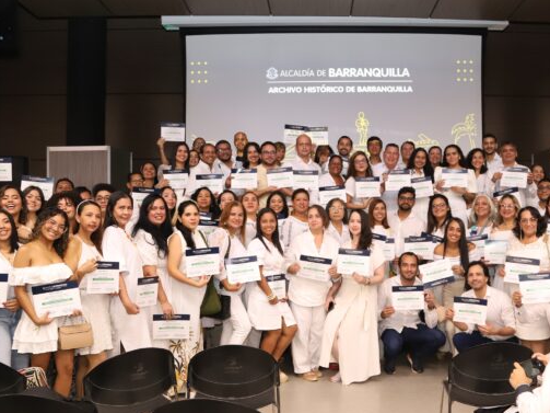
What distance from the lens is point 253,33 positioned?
9734mm

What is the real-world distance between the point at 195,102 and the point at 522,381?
7.87 m

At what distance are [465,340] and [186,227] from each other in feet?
8.49

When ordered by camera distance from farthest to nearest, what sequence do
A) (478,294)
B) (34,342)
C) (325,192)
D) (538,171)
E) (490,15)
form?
1. (490,15)
2. (538,171)
3. (325,192)
4. (478,294)
5. (34,342)

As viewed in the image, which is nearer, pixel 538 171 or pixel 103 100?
pixel 538 171

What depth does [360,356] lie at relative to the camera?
5.60 meters

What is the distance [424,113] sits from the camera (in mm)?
9494

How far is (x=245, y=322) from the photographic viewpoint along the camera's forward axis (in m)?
5.68

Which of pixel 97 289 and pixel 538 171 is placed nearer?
pixel 97 289

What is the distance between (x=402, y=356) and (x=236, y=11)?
5.52 meters

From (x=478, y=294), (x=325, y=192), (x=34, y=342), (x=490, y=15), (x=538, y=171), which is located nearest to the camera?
(x=34, y=342)

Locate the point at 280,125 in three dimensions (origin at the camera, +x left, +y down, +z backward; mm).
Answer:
(-88, -1220, -9664)

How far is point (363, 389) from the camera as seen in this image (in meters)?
5.42

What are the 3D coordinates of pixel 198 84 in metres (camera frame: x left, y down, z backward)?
(1.15, -1.84, -9.83)

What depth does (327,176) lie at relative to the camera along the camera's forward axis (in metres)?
7.44

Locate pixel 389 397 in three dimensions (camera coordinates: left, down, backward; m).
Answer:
(-0.94, 1.56, -5.17)

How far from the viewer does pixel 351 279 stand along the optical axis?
579 centimetres

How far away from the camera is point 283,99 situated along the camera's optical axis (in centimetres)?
967

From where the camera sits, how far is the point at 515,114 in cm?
1059

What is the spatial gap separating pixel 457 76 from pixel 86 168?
5.60m

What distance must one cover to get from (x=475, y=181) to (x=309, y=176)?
6.40ft

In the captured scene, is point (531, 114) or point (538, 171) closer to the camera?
point (538, 171)

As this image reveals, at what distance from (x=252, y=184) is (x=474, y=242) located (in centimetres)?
229
